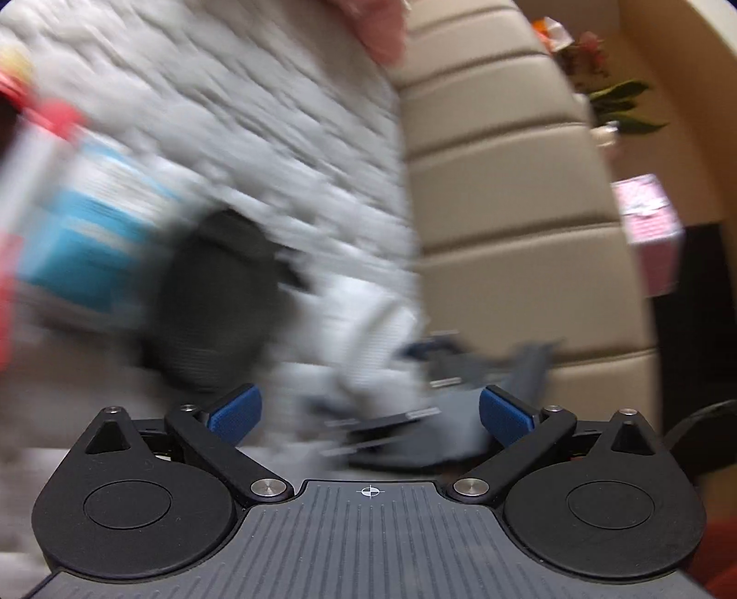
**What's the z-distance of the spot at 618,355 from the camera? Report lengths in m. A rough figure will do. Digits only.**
0.36

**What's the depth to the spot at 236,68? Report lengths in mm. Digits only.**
269

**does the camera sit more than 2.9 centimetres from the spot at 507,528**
Yes.

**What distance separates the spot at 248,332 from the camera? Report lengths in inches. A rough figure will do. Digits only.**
9

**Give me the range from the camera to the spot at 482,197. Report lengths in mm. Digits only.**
489

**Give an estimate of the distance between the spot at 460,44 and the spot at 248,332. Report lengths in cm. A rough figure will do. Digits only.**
69

